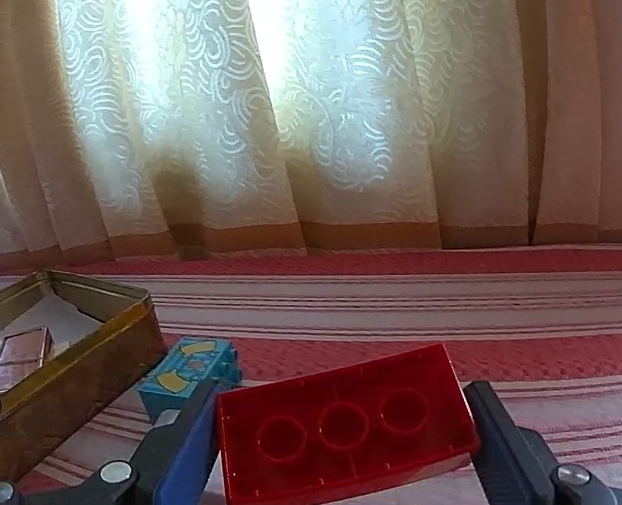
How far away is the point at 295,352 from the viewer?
12.25 inches

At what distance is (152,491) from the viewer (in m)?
0.069

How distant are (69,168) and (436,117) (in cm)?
44.4

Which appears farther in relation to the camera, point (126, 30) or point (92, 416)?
point (126, 30)

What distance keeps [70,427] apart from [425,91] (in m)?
0.441

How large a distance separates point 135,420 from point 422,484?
0.596 feet

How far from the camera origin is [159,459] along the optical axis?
0.079m

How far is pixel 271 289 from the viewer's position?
41.4 cm

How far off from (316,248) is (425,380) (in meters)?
0.393

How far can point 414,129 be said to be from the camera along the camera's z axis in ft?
1.351

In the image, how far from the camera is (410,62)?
38.6 centimetres

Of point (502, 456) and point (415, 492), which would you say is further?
point (415, 492)

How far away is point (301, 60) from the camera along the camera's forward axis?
41.4 centimetres

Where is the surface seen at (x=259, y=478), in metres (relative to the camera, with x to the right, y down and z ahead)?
(-0.013, 0.056, 0.096)

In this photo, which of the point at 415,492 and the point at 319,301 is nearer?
the point at 415,492

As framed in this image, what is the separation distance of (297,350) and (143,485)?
0.245 meters

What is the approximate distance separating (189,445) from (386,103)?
381mm

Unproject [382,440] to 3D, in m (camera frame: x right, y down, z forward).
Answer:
(0.017, 0.046, 0.097)

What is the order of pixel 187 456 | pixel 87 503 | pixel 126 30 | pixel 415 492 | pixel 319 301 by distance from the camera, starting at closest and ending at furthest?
pixel 87 503
pixel 187 456
pixel 415 492
pixel 319 301
pixel 126 30

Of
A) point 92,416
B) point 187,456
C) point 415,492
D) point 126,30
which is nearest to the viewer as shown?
point 187,456

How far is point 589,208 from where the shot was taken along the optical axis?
0.411 m

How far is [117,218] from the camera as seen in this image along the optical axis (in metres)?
0.500

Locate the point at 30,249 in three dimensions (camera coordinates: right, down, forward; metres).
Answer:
(-0.420, -0.010, 0.544)
